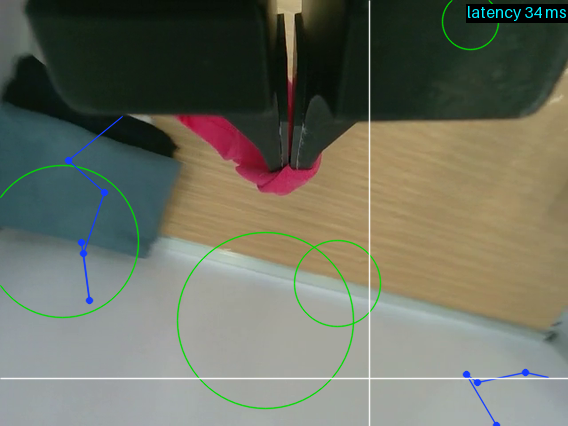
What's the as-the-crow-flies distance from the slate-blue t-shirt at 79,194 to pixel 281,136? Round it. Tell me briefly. Around 49 cm, point to point.
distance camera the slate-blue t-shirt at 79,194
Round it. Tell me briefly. The slate-blue t-shirt at 79,194 sits about 49 cm away.
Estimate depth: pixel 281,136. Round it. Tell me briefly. I'd estimate 10 cm.
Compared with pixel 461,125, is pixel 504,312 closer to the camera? Nope.
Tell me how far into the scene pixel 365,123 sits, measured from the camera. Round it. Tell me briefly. It's roughly 56 cm from the lens.
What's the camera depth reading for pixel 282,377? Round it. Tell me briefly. 47 cm from the camera.
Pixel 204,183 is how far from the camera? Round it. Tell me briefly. I'd say 59 cm.
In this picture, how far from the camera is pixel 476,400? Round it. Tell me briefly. Around 57 cm.
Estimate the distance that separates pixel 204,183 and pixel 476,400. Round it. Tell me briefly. 58 cm or so.
